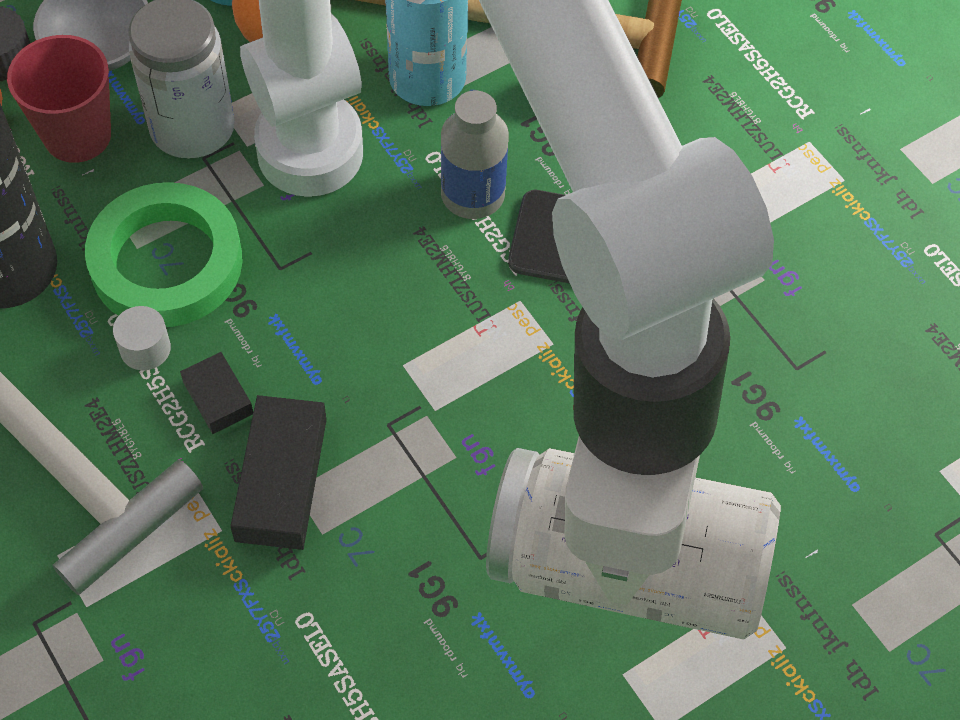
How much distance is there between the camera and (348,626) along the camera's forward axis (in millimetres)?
1094

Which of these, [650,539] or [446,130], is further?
[446,130]

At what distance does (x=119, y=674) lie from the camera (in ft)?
3.524

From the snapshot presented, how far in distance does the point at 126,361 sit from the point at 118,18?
1.065 feet

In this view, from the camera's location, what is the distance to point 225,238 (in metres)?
1.214

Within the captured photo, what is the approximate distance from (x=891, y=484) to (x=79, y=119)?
652 millimetres

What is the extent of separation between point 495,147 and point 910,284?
0.333 metres

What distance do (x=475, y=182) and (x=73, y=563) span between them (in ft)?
1.312

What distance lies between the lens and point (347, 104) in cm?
126.5

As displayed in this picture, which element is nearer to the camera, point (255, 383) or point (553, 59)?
point (553, 59)

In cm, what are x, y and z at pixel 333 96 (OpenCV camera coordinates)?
(-10.6, -19.1, 118.1)

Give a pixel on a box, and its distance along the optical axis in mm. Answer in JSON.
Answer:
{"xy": [279, 472], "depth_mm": 1116}

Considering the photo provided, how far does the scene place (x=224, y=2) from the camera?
1344mm

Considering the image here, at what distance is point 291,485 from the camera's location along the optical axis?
1112 millimetres

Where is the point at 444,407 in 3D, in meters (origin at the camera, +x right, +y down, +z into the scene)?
(-0.026, 0.034, 1.176)

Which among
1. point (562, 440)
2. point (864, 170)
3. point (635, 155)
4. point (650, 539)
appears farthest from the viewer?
point (864, 170)

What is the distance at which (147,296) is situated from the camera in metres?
1.188

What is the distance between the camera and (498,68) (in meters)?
1.328
